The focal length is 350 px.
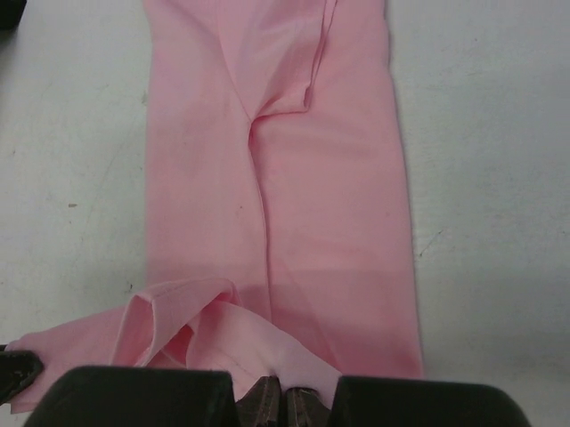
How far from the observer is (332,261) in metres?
0.223

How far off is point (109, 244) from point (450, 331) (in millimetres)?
266

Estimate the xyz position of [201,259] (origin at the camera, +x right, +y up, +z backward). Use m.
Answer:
(-0.059, -0.034, -0.254)

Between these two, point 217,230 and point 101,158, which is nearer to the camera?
point 217,230

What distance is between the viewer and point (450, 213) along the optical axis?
0.200m

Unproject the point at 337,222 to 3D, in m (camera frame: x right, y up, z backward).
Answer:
(0.034, -0.007, -0.220)

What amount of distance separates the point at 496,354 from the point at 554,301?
0.139 ft

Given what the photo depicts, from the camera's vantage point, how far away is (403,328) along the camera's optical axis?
0.691 ft

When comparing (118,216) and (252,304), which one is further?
(118,216)

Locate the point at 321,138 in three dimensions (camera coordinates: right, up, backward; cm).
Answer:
(2.4, 4.7, -22.2)

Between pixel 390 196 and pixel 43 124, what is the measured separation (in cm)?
31.2

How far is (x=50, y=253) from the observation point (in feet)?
1.062

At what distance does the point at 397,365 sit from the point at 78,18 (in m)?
0.364

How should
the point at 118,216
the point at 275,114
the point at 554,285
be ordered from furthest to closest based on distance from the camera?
the point at 118,216, the point at 275,114, the point at 554,285

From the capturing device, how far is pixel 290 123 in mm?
228

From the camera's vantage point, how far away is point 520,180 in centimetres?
18.6

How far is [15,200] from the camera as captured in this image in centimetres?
33.7

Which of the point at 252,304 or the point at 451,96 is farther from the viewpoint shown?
the point at 252,304

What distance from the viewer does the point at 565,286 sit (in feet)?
0.597

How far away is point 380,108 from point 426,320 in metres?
0.129

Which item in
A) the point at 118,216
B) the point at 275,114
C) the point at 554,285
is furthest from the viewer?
the point at 118,216

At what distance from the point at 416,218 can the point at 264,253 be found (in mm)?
99

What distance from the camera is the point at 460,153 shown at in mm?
196
